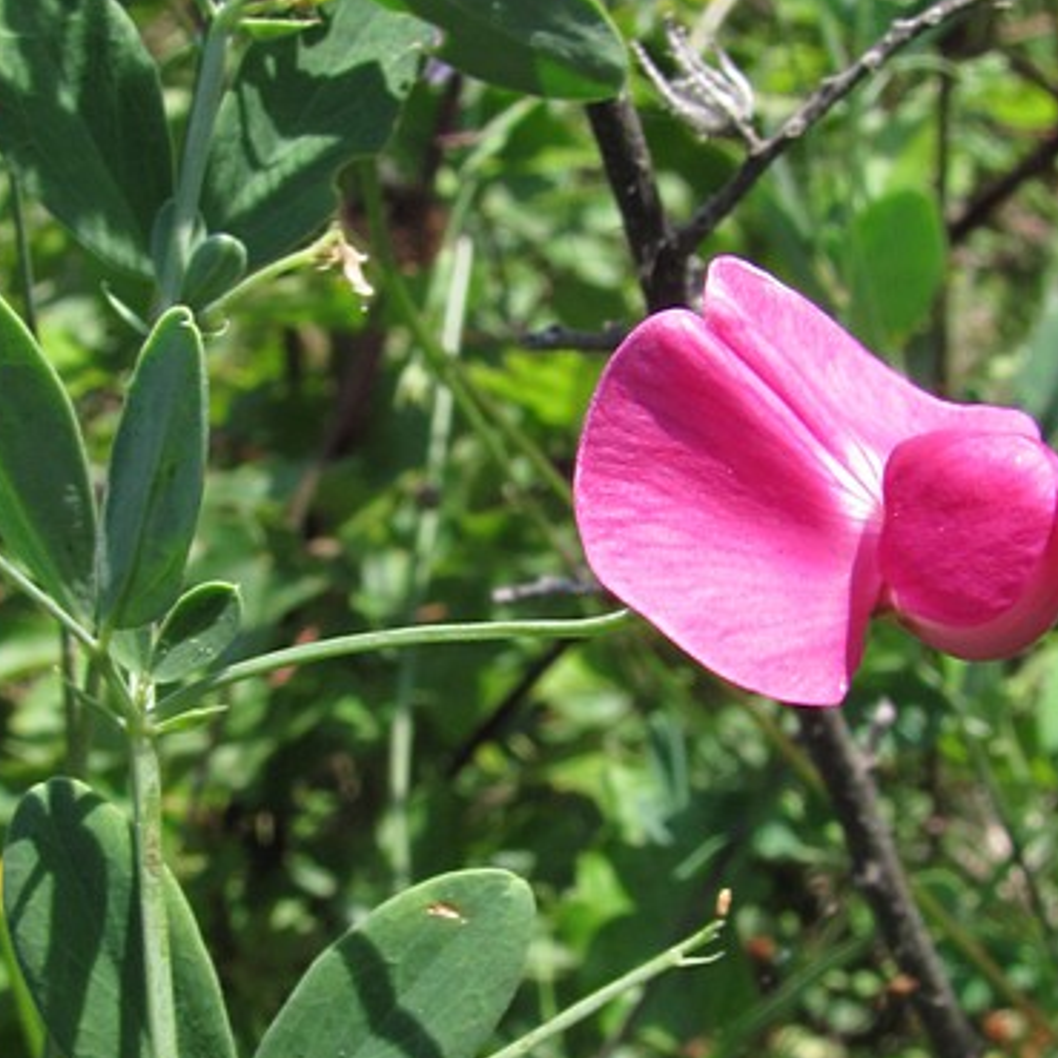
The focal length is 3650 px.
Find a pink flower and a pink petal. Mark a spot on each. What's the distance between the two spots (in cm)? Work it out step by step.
Pink flower: pixel (818, 497), depth ≈ 21.2 cm
Pink petal: pixel (726, 514), depth ≈ 20.8 cm
Offset across the image ≈ 0.6 cm
Depth offset = 21.2 − 20.8 = 0.4 cm
Straight-line distance = √(offset across the image² + depth offset²) = √(0.6² + 0.4²) = 0.7 cm
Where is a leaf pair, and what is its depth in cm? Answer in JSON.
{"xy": [313, 1042], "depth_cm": 21.8}
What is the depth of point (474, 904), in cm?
21.5
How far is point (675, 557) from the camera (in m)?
0.205
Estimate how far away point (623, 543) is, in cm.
20.3
